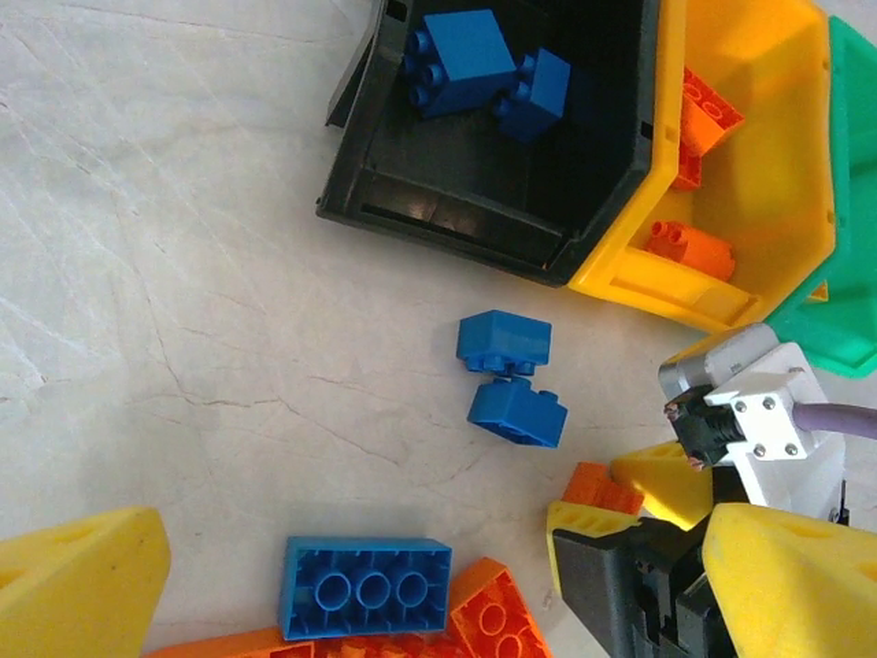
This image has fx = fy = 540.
Operator: Direction in the image for moving the black rectangular plastic bin located at (x=452, y=233) to the yellow-orange rectangular plastic bin located at (x=781, y=124)? Answer up or down.
Robot: up
Operator: Left or right: which way does the black rectangular plastic bin located at (x=452, y=233) travel to reach the yellow-orange rectangular plastic bin located at (x=781, y=124) in this shot?
Robot: right
